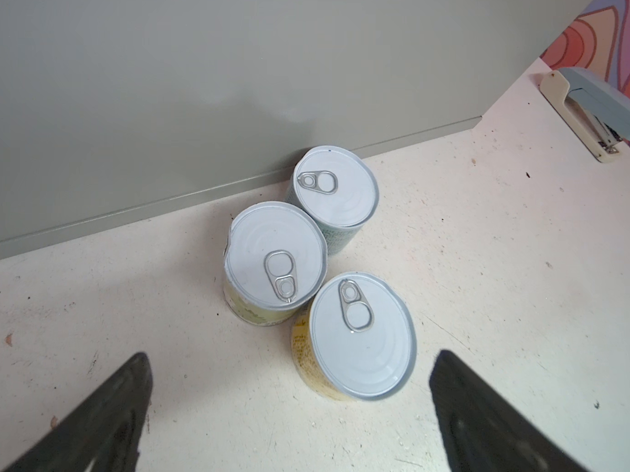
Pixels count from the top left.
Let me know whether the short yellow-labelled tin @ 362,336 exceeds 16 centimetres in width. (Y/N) N.
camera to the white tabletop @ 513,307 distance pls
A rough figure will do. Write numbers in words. Thirty-one centimetres.
